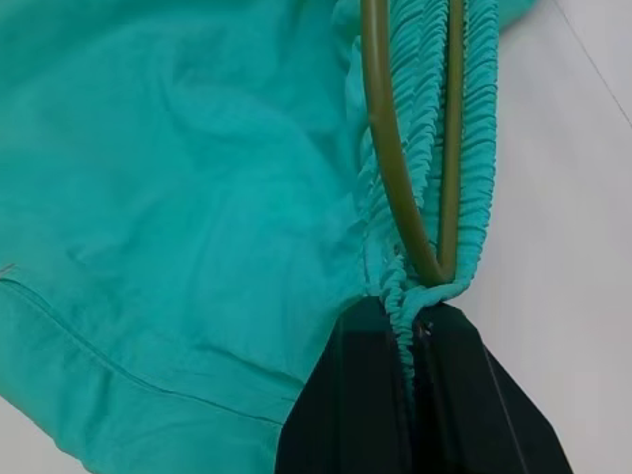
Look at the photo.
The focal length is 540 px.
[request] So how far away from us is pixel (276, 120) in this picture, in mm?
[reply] Looks like 224 mm.
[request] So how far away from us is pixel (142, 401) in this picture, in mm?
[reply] Looks like 169 mm.
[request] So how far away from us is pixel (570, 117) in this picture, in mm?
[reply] Looks like 279 mm.
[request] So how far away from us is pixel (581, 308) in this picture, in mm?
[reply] Looks like 244 mm.
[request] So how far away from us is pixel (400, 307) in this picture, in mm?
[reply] Looks like 84 mm.
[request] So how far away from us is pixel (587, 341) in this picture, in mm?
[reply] Looks like 239 mm.
